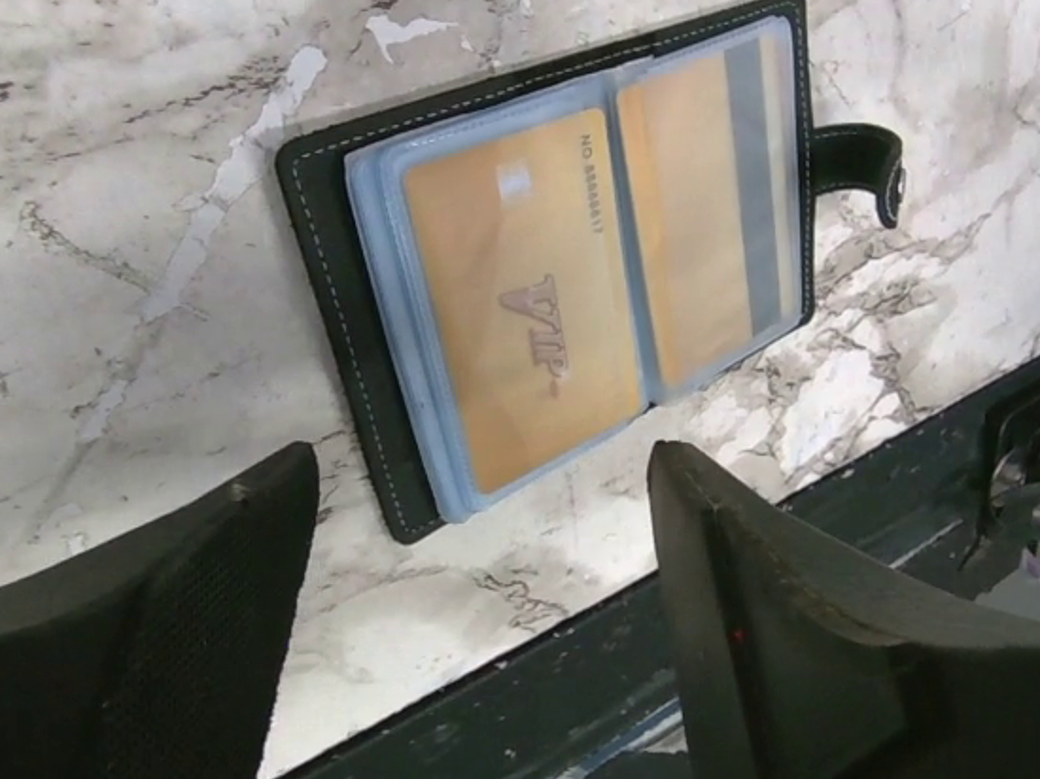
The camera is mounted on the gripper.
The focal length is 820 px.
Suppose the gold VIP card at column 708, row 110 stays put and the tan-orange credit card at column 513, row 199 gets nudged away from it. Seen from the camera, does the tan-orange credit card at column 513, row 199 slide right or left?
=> left
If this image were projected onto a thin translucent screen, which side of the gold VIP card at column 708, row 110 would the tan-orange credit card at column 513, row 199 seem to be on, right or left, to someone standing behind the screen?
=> right
